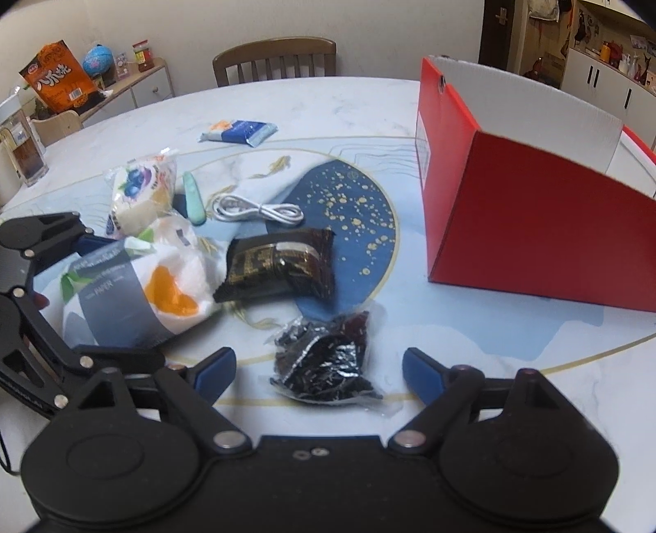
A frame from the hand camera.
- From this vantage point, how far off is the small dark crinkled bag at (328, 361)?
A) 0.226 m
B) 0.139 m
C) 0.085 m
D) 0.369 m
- B) 0.139 m
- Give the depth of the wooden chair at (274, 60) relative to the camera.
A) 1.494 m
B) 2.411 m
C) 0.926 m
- C) 0.926 m
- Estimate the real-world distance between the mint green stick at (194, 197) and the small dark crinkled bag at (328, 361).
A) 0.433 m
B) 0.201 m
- B) 0.201 m
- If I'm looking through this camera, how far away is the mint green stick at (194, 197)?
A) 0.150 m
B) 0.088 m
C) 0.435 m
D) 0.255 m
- D) 0.255 m
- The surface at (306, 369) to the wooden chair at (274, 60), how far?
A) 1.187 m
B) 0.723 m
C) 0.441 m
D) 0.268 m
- A) 1.187 m
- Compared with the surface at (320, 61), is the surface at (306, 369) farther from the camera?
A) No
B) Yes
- A) No
